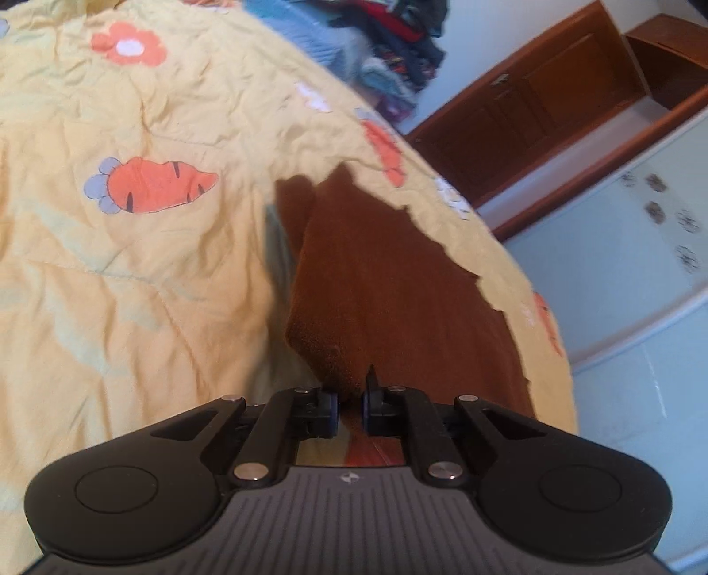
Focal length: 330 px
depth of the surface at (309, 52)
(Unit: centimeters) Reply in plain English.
The surface at (309, 52) sits about 59 cm away.
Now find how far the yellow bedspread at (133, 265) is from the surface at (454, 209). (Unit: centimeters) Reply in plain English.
Around 54 cm.
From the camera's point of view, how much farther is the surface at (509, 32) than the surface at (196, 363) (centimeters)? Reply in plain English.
About 131 cm further away.
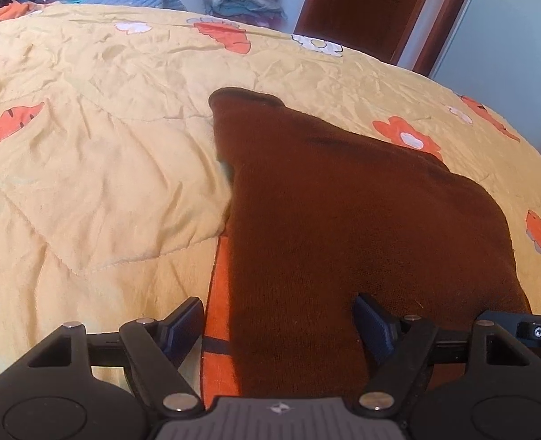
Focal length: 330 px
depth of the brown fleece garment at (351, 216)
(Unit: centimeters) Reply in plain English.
The brown fleece garment at (351, 216) sits about 18 cm away.
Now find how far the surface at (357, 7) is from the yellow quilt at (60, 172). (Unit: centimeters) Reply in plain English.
Around 250 cm.
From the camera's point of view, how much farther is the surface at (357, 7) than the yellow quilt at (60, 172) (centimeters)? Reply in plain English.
About 184 cm further away.
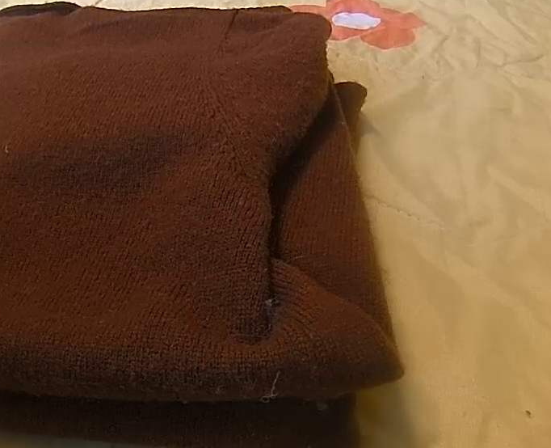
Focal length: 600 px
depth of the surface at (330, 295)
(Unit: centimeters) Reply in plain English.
The surface at (330, 295) sits about 14 cm away.
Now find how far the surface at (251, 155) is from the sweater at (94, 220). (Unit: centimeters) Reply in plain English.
Around 5 cm.
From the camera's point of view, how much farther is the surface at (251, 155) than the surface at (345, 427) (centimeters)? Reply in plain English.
About 3 cm further away.
